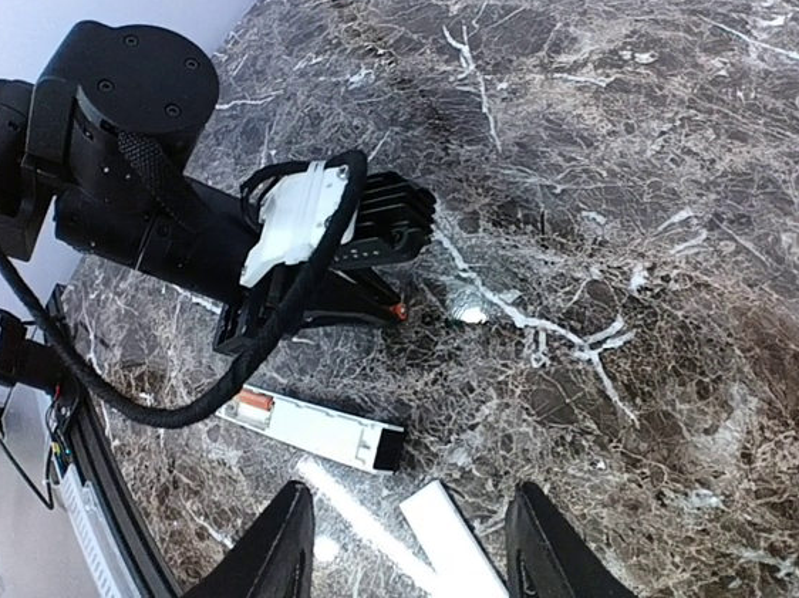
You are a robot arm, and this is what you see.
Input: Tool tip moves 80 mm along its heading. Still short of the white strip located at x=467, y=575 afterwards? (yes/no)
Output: No
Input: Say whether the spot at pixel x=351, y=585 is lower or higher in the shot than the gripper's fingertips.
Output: Lower
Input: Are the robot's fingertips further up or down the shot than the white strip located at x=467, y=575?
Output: Up
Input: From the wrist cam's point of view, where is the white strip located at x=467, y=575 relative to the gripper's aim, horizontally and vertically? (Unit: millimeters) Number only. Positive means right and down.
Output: 29, 158
